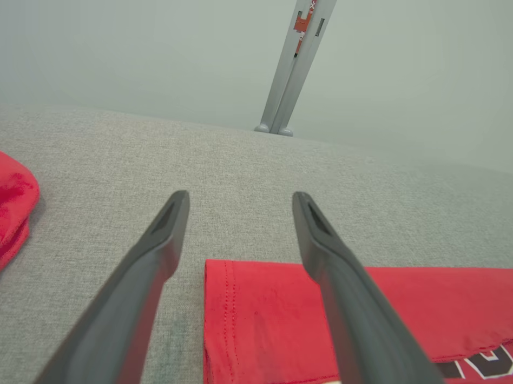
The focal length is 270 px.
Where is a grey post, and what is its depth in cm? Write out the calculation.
Position in the image: (293, 65)
Edges: (278, 60), (309, 70)
Size in pixels = sqrt((309 - 278)^2 + (70 - 60)^2) = 33 px
True size ≈ 7.4 cm
Depth = focal length * true size / size in pixels = 270 * 7.4 / 33 = 60.5 cm
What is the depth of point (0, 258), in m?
0.16
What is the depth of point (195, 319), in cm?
15.9
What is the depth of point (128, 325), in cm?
6.0
